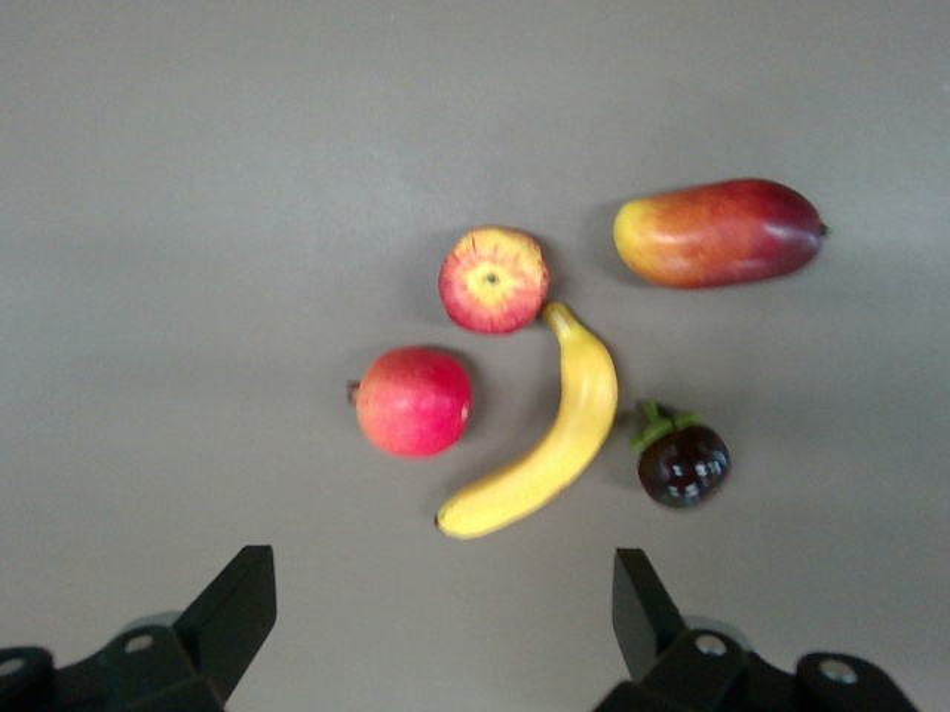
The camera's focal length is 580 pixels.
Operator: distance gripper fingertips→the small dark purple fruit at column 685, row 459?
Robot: 25.2 cm
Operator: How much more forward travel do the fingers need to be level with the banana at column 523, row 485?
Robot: 23.9 cm
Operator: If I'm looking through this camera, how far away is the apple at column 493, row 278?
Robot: 35.3 cm
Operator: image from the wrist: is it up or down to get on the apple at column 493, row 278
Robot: up
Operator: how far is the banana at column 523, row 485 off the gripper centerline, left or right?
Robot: right by 4.0 cm
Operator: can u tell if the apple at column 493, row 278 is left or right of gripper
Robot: right
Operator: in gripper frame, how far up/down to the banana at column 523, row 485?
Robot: down by 4.6 cm
